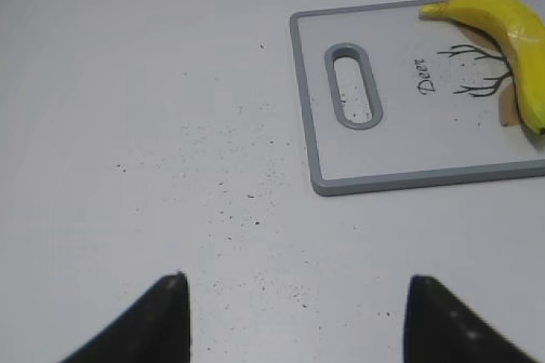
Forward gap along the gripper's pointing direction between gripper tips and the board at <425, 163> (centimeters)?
28.5 cm.
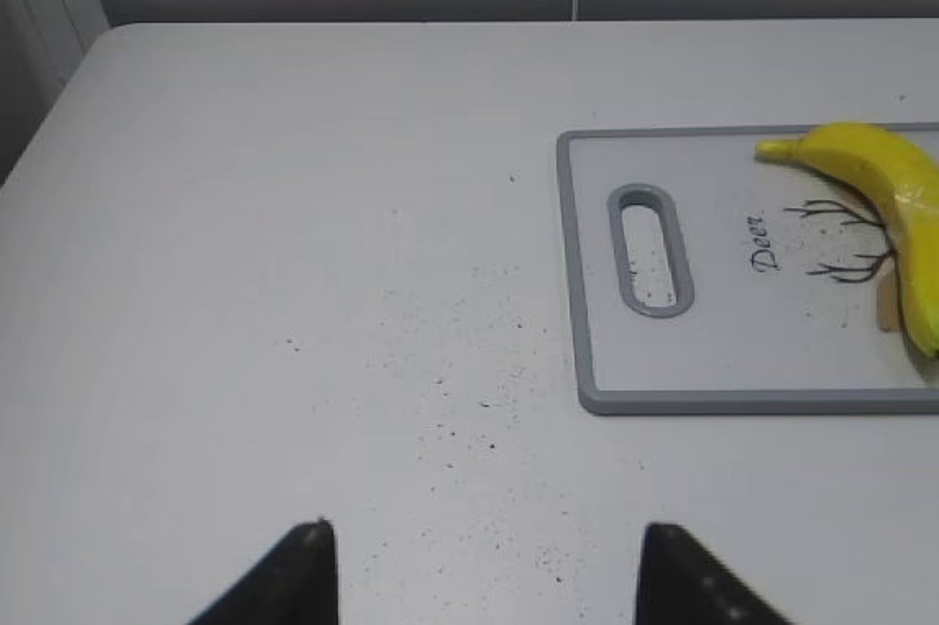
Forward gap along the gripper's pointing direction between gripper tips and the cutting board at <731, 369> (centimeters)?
28.2 cm.
